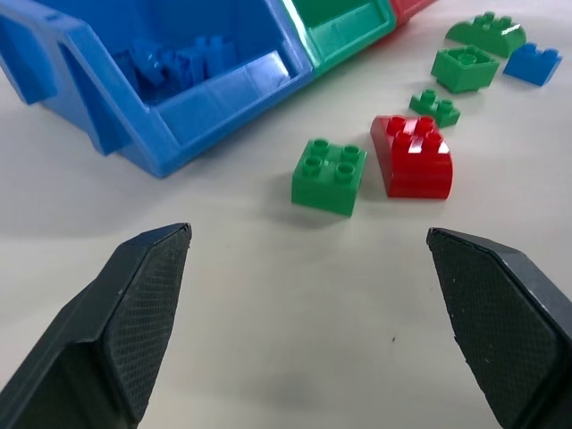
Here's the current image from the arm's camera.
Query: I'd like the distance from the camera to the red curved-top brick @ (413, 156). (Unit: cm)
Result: 17.6 centimetres, roughly.
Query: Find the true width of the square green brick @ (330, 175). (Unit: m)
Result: I'd put it at 0.031 metres.
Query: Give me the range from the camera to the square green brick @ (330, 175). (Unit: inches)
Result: 6.5 inches.
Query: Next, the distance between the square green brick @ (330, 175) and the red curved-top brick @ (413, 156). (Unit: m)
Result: Just about 0.045 metres.
